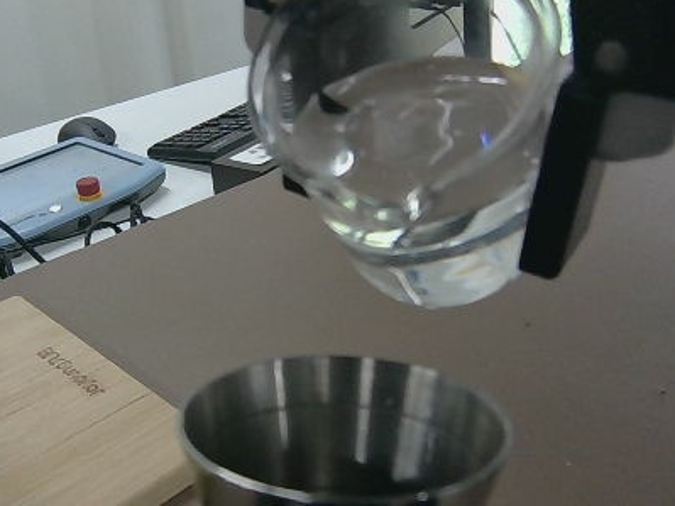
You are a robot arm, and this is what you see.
Do you have the steel jigger in sight? -> Yep.
